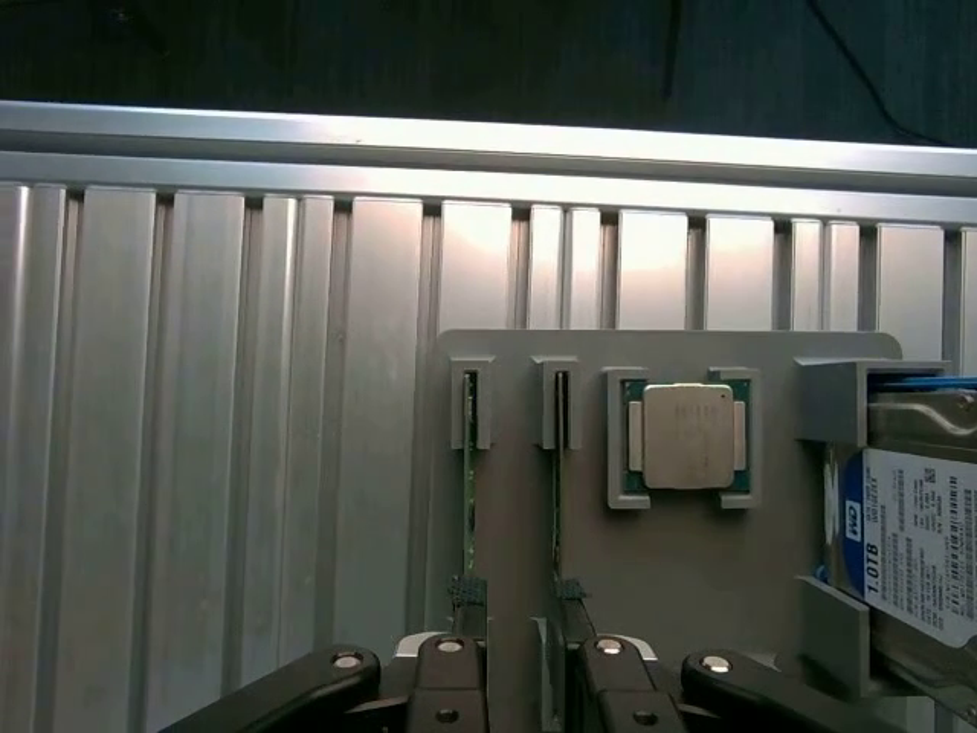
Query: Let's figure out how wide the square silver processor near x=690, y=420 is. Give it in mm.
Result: Something like 38mm.
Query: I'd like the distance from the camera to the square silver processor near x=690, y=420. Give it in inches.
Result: Approximately 9.7in.
